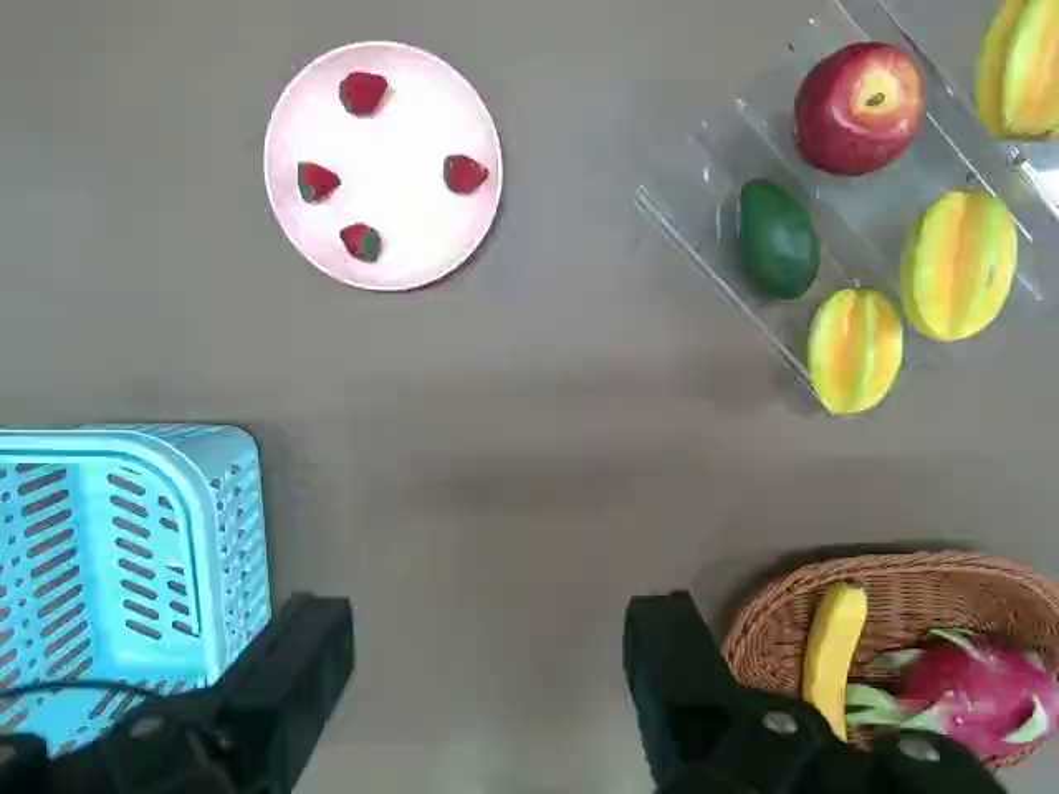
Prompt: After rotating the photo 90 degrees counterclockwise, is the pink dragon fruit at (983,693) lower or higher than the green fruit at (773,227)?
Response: Higher.

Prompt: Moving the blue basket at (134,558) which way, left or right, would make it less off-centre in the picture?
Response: Right.

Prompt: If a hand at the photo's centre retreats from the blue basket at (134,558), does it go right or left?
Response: Right.

